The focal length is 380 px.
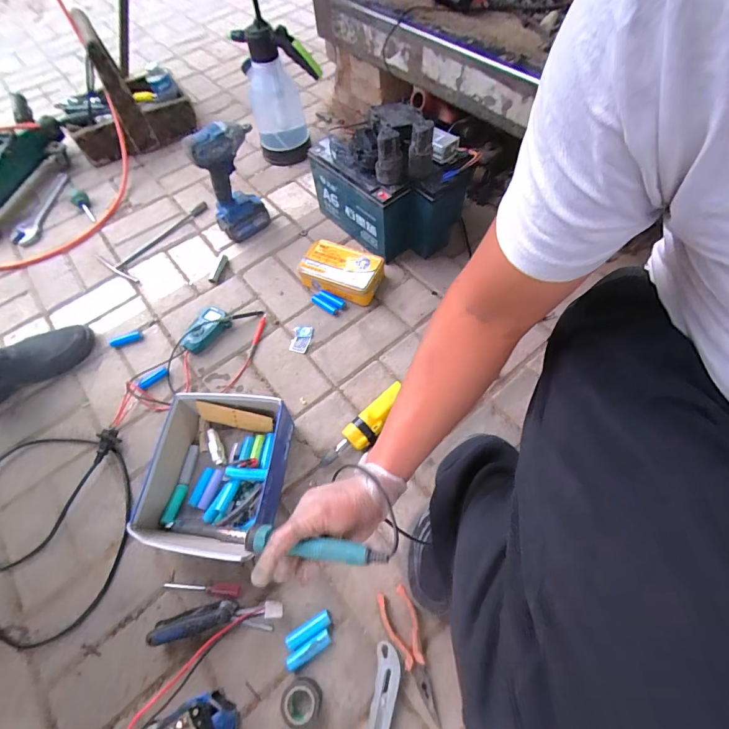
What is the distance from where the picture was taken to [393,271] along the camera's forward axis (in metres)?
0.861

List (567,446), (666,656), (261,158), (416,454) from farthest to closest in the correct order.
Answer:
1. (261,158)
2. (416,454)
3. (567,446)
4. (666,656)

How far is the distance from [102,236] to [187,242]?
0.224m

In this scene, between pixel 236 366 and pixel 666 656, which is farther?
pixel 236 366

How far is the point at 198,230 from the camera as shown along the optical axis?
986 millimetres

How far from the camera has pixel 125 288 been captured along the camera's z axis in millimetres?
885

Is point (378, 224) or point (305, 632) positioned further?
point (378, 224)

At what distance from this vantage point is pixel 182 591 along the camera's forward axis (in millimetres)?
583

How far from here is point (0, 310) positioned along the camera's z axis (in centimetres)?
88.7

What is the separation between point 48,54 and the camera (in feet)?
4.955

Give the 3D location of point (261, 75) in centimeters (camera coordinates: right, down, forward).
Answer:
(-24.6, -68.6, 90.6)

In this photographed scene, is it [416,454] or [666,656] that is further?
[416,454]

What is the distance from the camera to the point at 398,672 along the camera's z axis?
50.2 centimetres

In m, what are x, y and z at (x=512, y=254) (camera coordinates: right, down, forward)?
(0.109, -0.080, 0.280)

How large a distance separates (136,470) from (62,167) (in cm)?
99.6

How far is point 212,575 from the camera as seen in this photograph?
590 mm

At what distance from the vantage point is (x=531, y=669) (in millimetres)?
215

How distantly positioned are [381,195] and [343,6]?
1.862 feet

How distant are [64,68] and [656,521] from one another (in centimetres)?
219.8

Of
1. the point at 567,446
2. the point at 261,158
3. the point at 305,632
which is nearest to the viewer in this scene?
the point at 567,446

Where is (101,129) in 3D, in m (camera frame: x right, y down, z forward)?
(-0.741, -0.662, 1.075)

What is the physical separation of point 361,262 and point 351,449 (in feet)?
1.305

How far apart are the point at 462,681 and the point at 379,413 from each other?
0.436 meters
